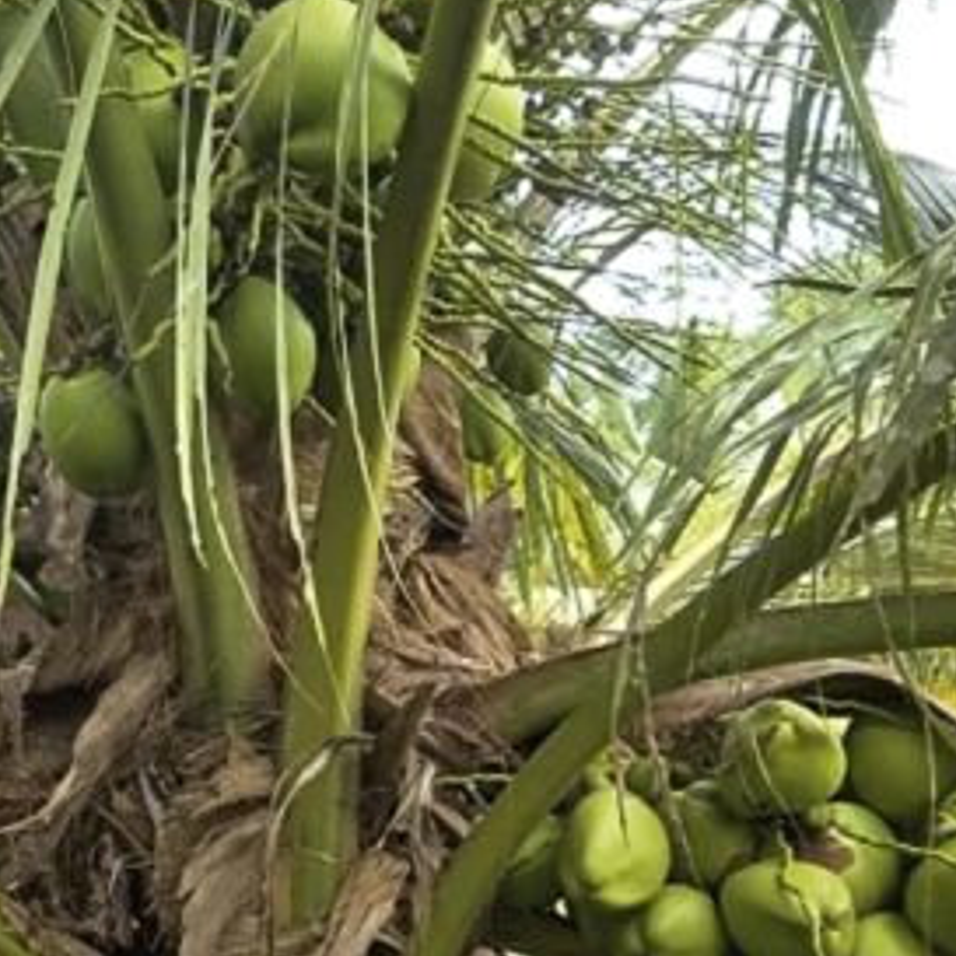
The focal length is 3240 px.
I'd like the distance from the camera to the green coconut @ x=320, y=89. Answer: 342 cm
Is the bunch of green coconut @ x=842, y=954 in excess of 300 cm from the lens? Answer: yep
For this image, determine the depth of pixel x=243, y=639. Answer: 401 cm
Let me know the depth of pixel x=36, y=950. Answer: 379 cm
